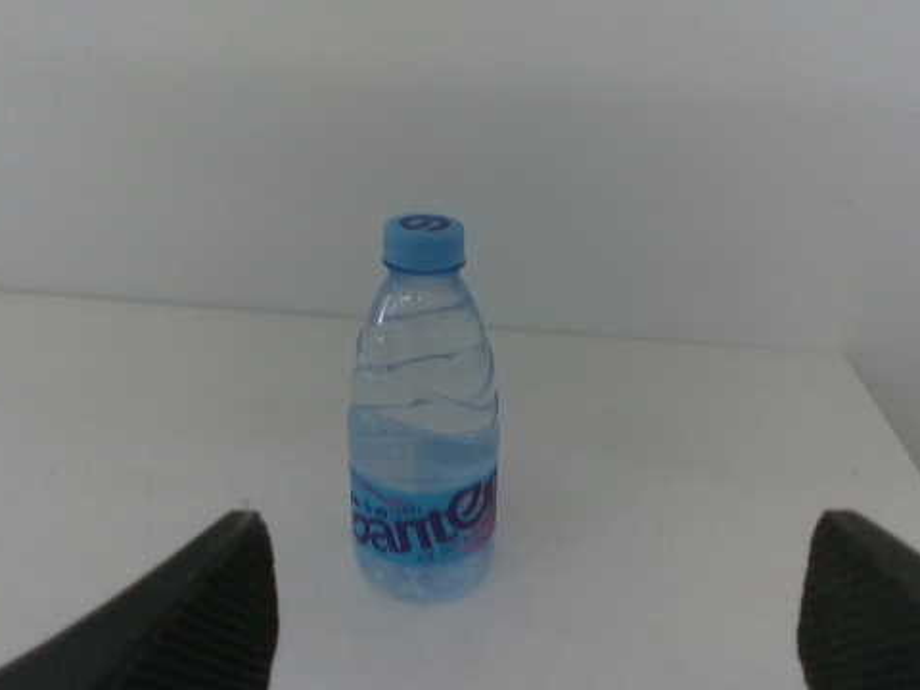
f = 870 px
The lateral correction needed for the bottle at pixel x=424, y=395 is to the left.
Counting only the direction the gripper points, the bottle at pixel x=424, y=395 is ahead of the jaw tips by 20.7 centimeters.
